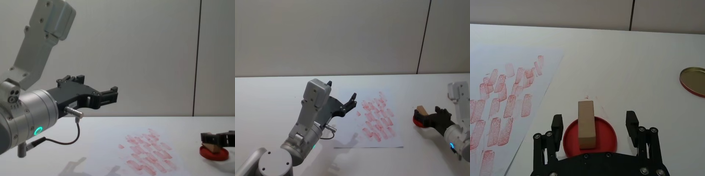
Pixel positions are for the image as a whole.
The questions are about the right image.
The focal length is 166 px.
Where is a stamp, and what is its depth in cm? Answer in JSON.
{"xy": [586, 124], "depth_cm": 17.6}
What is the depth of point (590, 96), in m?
0.259
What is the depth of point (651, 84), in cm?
27.1
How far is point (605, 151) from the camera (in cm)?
18.9
